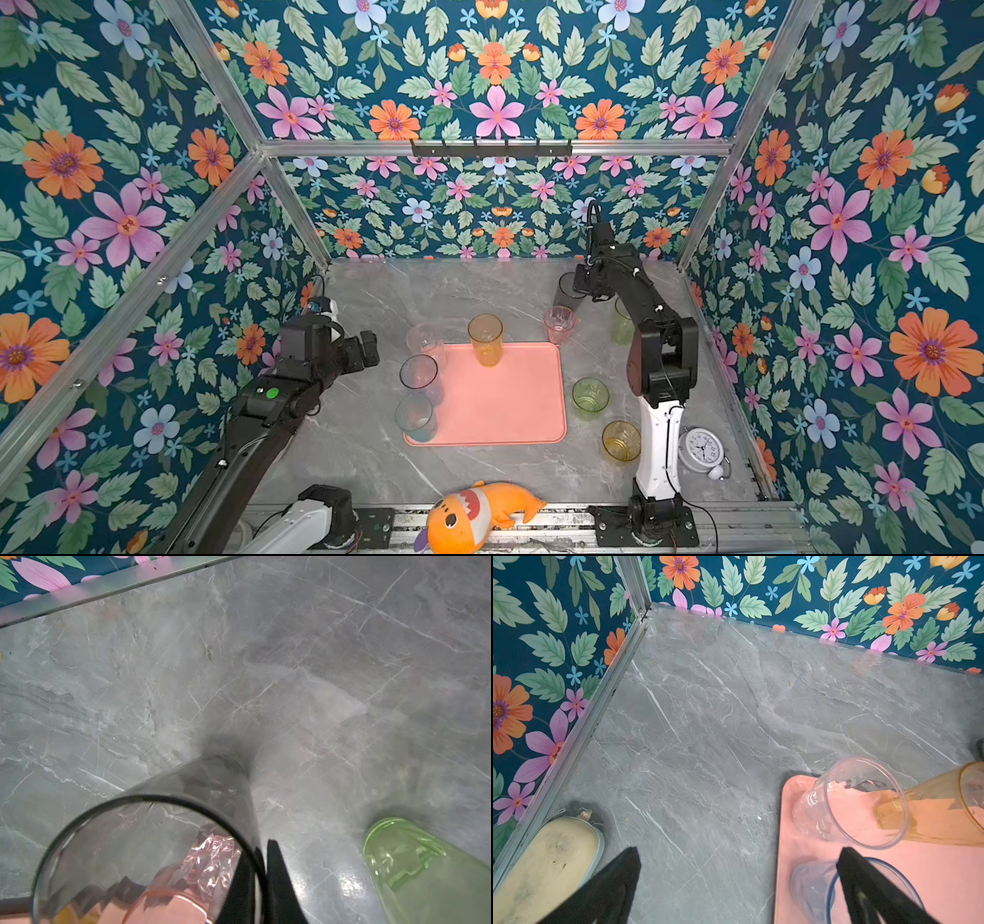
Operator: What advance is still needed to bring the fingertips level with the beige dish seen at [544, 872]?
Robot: roughly 3.1 in
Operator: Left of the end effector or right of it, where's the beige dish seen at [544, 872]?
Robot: left
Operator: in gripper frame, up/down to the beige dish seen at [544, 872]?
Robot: 5.3 in down
